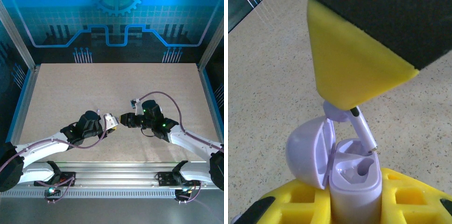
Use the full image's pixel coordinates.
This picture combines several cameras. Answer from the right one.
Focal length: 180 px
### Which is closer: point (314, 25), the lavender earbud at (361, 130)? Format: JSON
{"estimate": "point (314, 25)"}

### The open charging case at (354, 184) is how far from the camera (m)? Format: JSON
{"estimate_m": 0.063}

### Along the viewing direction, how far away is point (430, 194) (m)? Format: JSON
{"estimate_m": 0.059}

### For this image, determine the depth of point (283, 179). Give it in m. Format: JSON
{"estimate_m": 0.255}

